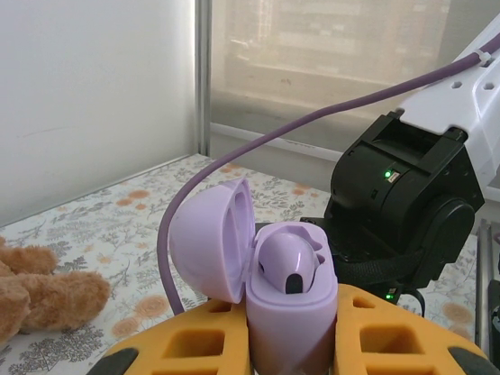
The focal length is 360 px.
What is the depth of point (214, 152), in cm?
100.3
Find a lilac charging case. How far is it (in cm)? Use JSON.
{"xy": [214, 243], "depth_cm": 7.1}
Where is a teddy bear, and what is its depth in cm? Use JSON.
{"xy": [42, 299], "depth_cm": 37.2}
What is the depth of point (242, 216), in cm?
8.8
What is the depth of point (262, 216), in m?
0.69
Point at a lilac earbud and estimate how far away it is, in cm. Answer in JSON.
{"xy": [286, 257], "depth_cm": 7.4}
